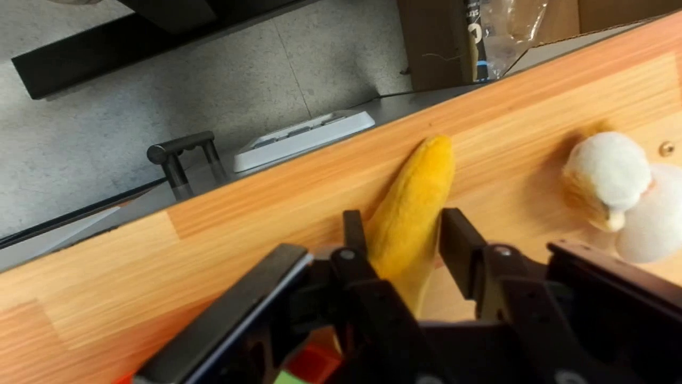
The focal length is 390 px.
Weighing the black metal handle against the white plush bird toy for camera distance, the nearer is the white plush bird toy.
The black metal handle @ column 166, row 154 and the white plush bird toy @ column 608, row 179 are 307 millimetres apart.
